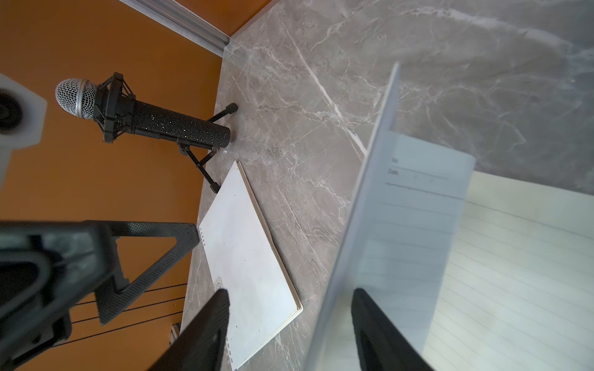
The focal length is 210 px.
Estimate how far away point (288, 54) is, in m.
0.33
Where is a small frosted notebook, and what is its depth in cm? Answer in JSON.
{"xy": [248, 271], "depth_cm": 31.8}
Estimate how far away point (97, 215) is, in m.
0.44
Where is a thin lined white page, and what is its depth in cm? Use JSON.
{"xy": [514, 316], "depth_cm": 12.7}
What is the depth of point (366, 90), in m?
0.22
